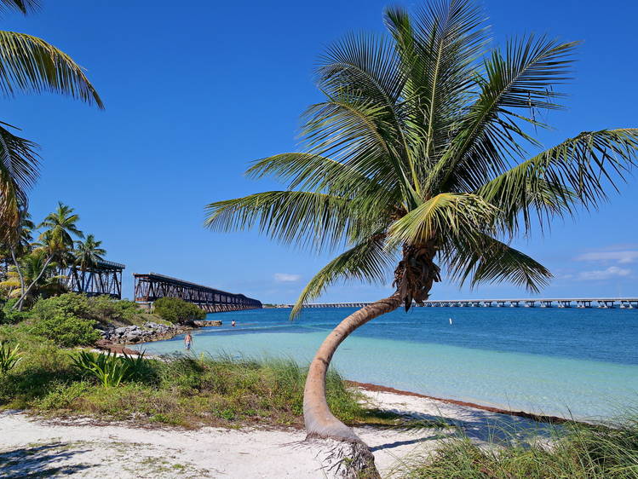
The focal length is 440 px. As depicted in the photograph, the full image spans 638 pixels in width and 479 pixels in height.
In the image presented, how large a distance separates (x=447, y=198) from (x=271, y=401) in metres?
6.27

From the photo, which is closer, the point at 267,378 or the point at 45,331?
the point at 267,378

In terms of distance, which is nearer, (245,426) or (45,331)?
(245,426)

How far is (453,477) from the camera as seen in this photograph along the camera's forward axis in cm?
397

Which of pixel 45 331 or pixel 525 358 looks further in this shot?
pixel 525 358

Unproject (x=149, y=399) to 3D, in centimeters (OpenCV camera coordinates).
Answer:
(-322, 303, 827)

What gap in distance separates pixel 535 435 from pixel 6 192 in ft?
26.4

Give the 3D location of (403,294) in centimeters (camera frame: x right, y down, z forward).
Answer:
(126, 82, 649)

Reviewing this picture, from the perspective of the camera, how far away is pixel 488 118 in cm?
618

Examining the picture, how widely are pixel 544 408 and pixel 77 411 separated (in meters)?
12.2

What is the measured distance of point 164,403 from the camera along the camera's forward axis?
8.20 metres

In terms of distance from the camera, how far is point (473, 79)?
6595 millimetres

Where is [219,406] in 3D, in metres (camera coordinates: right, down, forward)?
(-2.00, 3.34, 8.75)

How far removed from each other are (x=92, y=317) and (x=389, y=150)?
3455cm

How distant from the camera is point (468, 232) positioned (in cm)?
567

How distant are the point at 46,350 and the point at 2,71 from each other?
8.05 meters

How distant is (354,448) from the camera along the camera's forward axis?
4715mm

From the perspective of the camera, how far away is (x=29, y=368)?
10.1m

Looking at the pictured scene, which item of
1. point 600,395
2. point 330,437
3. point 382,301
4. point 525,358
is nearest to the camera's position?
point 330,437

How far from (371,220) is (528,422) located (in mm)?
6648

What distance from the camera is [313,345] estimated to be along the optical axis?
110 ft

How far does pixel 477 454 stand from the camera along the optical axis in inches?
172

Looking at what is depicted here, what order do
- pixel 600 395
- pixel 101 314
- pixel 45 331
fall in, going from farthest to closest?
pixel 101 314 → pixel 45 331 → pixel 600 395
